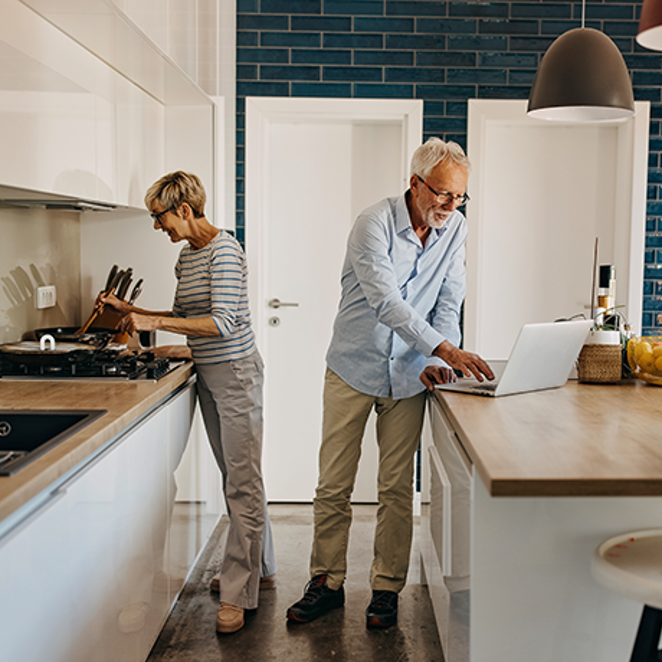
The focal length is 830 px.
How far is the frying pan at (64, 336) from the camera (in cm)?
314.6
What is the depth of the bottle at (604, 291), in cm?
280.7
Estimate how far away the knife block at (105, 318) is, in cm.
348.6
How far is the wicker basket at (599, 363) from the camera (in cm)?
271.3
